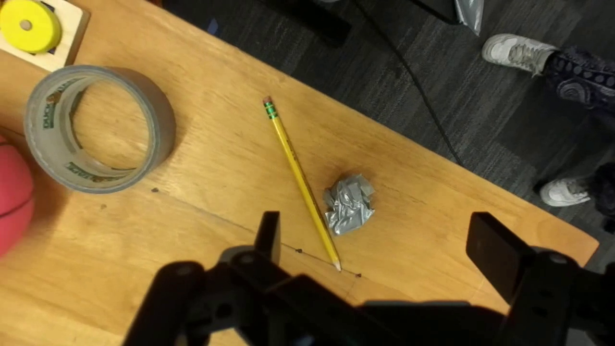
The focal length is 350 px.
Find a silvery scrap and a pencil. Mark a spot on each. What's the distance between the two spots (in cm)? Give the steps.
Silvery scrap: pixel (350, 203), depth ≈ 31.7 cm
Pencil: pixel (304, 185), depth ≈ 32.3 cm
Difference across the image ≈ 4.5 cm
Depth difference = 32.3 − 31.7 = 0.6 cm
Total distance = √(difference across the image² + depth difference²) = √(4.5² + 0.6²) = 4.5 cm
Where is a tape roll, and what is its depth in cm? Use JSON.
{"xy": [163, 116], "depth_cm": 27.0}
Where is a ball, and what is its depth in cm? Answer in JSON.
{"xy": [14, 197], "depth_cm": 25.3}
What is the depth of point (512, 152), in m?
1.32
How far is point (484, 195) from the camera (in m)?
0.35
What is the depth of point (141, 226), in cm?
32.2
